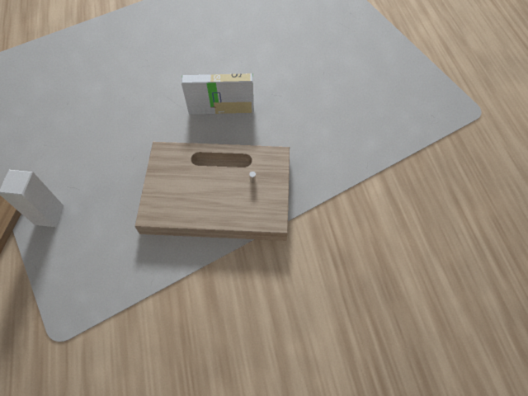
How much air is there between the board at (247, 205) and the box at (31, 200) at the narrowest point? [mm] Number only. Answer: 70
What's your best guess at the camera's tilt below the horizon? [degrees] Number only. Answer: 62
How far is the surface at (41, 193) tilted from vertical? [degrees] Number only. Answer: 0
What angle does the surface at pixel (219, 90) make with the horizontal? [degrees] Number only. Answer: 90
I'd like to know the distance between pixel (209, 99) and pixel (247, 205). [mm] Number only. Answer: 114
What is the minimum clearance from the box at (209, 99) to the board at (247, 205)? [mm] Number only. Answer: 43
